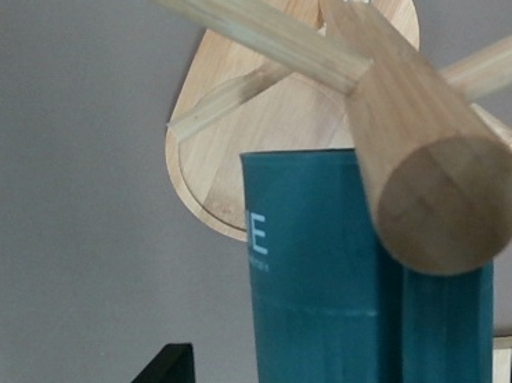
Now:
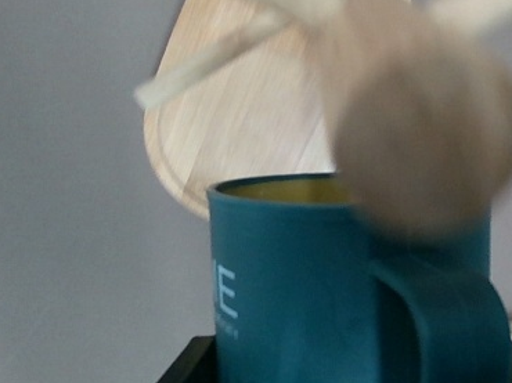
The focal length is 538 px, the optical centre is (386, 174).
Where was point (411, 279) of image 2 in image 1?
moved
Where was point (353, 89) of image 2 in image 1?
[394, 169]
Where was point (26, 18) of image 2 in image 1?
[56, 45]
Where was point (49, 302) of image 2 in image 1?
[66, 312]
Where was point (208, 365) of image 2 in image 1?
on the gripper
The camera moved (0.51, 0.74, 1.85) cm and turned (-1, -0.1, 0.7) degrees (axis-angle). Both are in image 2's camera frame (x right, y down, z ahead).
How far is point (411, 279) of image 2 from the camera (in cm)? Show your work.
Same point in image 1: it moved, so can't triangulate
Depth by eye ~ 9.7 cm
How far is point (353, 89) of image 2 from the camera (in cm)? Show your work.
Same point in image 1: (394, 169)
Lens distortion: small
Without the rotation = (394, 169) rotated by (1, 0.1, -0.7) degrees = (395, 160)
Disparity in y = 160 - 89 = 71 px
Pixels from centre = 160 - 174 = -14 px
Depth = (focal length * move down - pixels from centre * move ahead) / disparity = (538 * 0.74 - (-14) * 1.85) / 71 = (398.12 - (-25.9)) / 71 = 424.02 / 71 = 6.0 cm
